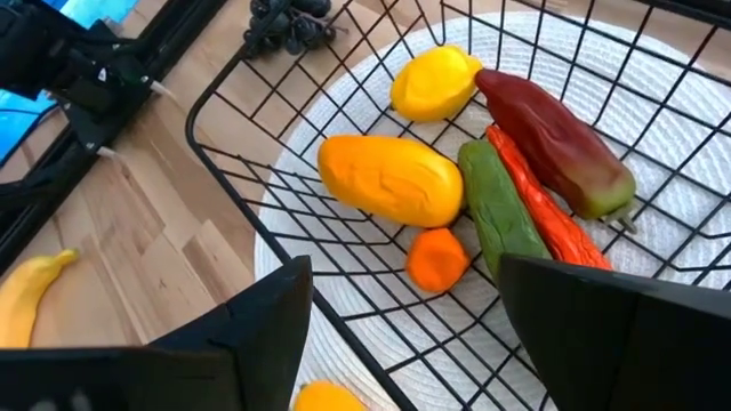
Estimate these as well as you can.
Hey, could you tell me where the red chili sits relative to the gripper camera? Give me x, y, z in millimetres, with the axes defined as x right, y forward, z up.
107, 227, -7
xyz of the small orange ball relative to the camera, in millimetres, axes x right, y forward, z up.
43, 240, -35
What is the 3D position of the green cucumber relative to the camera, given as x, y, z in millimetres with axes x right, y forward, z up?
79, 230, 0
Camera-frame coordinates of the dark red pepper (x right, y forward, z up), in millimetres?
115, 236, 44
